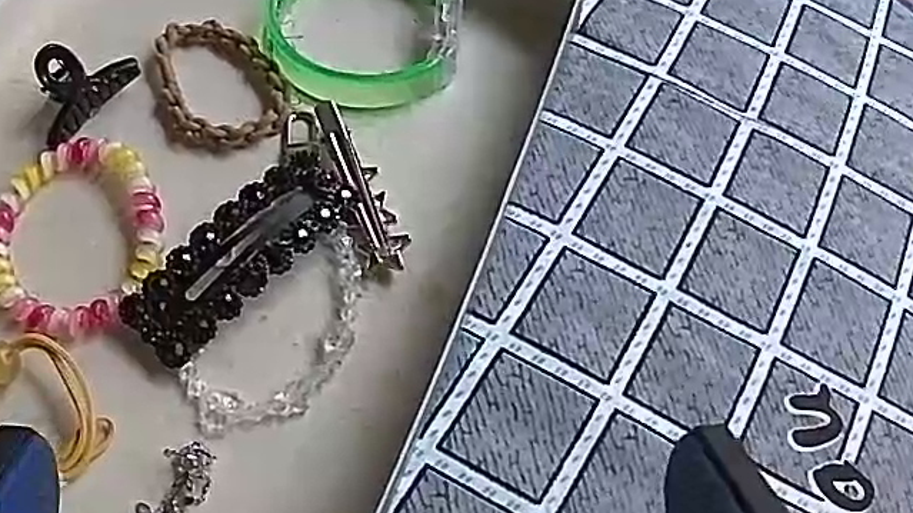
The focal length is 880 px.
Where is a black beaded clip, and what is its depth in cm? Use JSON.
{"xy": [297, 200], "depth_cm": 27.4}
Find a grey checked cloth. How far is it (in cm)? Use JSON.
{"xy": [790, 213], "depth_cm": 28.6}
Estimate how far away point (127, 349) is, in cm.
25.9
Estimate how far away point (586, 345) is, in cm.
26.0
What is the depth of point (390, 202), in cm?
28.8
